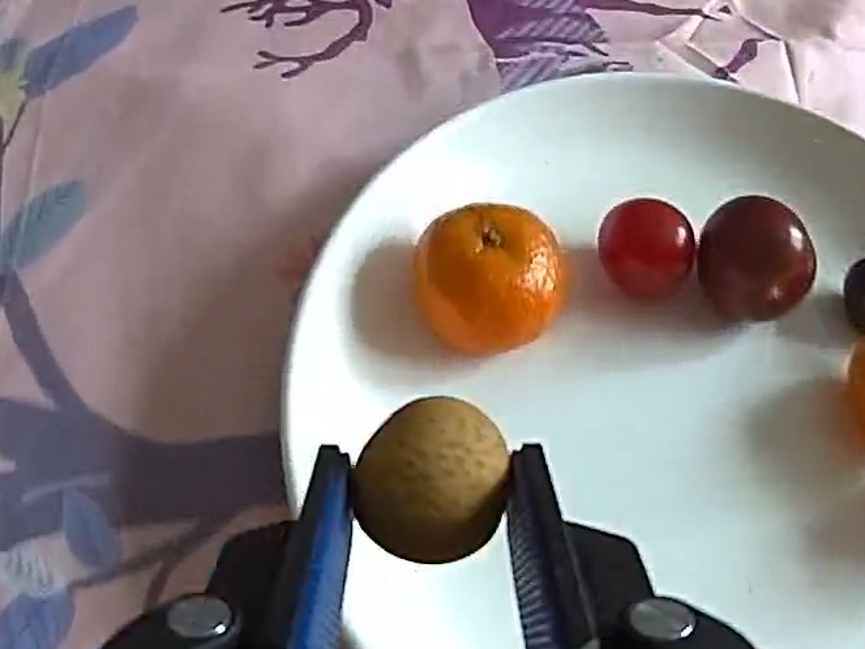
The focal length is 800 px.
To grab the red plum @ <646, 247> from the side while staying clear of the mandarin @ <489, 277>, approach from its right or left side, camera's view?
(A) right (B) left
A

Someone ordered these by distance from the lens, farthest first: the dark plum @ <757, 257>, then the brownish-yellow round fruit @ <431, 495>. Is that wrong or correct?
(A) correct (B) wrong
A

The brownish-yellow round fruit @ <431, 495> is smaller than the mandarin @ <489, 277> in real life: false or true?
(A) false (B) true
B

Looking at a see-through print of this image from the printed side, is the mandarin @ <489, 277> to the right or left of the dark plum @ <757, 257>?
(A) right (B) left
B

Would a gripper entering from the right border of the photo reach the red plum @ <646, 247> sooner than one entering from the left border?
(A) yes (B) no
A

